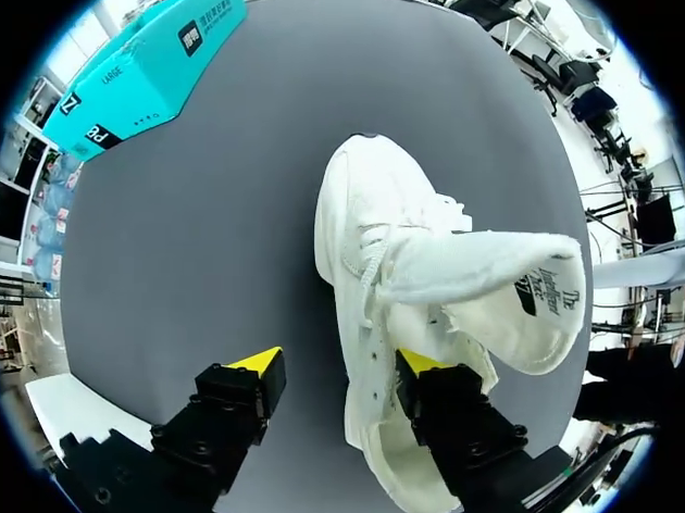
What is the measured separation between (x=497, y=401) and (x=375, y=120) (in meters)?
0.358

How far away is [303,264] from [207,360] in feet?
0.442

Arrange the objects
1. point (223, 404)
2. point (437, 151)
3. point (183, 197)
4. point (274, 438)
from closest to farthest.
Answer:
point (223, 404) → point (274, 438) → point (183, 197) → point (437, 151)

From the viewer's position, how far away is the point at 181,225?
193 millimetres

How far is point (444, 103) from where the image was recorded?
0.237 meters

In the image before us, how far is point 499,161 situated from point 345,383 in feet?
1.035

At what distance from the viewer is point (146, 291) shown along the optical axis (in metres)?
0.180

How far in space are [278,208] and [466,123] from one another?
10.30 inches

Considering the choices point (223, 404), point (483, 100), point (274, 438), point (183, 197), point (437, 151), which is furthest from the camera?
point (483, 100)

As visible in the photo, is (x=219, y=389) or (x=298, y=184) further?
(x=298, y=184)

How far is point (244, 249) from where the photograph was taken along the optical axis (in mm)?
194

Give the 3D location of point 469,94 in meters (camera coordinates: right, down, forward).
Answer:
(0.195, -0.252, 0.247)

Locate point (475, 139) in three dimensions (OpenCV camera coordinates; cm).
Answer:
(17.1, -15.1, 23.1)

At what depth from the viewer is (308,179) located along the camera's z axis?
0.680 ft

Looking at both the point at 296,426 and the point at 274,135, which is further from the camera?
the point at 274,135

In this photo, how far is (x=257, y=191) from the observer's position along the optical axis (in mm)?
203

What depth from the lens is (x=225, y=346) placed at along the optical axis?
18.0 centimetres

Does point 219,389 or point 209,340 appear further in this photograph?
point 209,340

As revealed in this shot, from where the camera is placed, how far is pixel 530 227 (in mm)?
218

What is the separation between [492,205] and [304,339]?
24.2 cm

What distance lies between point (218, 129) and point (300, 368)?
274 mm

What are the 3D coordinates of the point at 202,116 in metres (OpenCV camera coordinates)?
(-0.178, -0.182, 0.214)

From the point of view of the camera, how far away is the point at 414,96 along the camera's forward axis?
235mm
